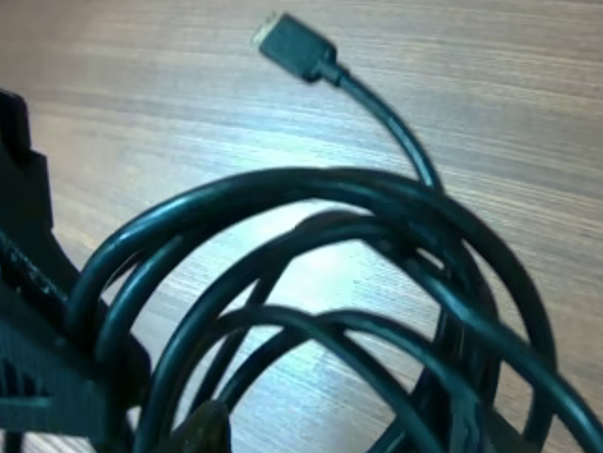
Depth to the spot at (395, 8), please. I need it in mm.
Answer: 467 millimeters or so.
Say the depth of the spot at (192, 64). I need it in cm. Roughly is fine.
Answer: The depth is 56 centimeters.
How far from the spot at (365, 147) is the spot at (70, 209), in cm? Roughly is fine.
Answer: Around 29 centimeters, point to point.
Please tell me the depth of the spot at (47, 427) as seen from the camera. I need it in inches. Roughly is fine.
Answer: About 5 inches from the camera.
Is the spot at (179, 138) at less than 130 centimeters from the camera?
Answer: yep
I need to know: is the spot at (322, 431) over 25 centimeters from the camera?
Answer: yep
